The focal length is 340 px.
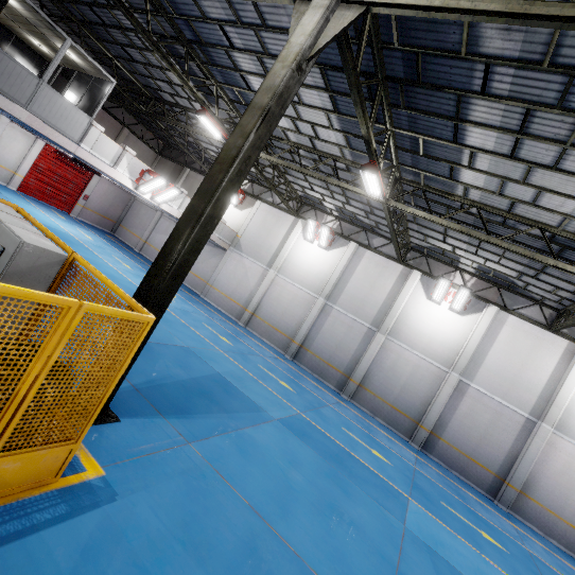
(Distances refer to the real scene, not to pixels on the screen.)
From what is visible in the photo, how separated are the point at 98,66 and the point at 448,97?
12.8 m

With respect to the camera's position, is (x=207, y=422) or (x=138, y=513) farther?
(x=207, y=422)

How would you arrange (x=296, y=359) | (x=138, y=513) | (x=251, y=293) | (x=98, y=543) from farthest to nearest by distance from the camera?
(x=251, y=293)
(x=296, y=359)
(x=138, y=513)
(x=98, y=543)

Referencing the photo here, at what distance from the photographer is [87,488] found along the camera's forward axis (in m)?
4.25

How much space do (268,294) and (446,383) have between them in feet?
36.9

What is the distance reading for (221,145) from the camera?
21.1 metres

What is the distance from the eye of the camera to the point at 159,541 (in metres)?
4.14

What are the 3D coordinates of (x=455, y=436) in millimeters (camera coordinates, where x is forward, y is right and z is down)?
(16432, 8036, 7104)

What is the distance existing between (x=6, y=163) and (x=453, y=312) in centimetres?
2839

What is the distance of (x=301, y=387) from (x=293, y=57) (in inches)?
508

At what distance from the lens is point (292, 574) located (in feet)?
15.8

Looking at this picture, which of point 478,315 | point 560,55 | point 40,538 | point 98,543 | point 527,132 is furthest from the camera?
point 478,315

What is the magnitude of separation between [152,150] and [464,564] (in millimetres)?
31729

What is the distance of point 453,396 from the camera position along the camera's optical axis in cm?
1686

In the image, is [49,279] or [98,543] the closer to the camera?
[98,543]

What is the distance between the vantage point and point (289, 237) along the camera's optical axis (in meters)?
22.2

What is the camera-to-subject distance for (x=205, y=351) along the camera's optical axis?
12337 millimetres

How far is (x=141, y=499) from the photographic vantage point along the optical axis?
15.0 ft

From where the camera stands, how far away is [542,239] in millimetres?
11151

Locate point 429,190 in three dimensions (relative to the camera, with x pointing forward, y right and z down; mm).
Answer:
(11953, 5018, -3448)

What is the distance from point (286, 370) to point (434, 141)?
11.9 m

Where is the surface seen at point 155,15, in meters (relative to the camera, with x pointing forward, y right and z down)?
(11.16, -4.44, -9.15)

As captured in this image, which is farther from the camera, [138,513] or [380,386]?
[380,386]
